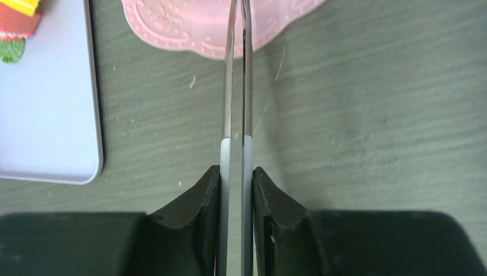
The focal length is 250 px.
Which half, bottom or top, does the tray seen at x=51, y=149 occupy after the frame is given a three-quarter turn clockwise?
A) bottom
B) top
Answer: A
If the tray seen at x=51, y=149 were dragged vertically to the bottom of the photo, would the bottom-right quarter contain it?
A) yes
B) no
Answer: B
